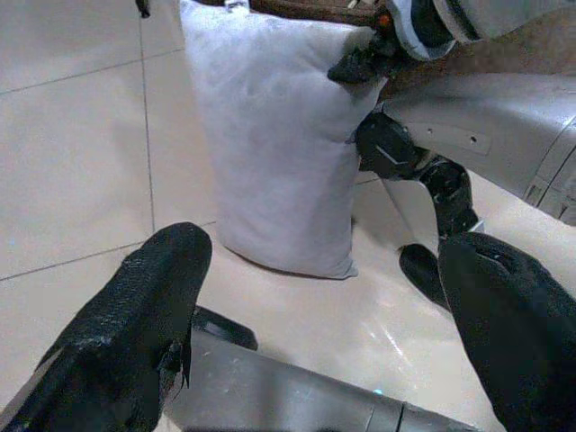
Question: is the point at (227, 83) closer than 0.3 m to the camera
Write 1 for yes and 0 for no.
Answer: 0

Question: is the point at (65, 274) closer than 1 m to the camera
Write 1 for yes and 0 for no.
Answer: 1

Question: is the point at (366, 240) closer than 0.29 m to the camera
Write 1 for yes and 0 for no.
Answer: 0

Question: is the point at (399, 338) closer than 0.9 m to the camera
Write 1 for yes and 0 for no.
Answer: 1

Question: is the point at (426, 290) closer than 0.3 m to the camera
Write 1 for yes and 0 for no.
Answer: 0

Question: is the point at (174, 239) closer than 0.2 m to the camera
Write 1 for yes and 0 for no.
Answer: 1

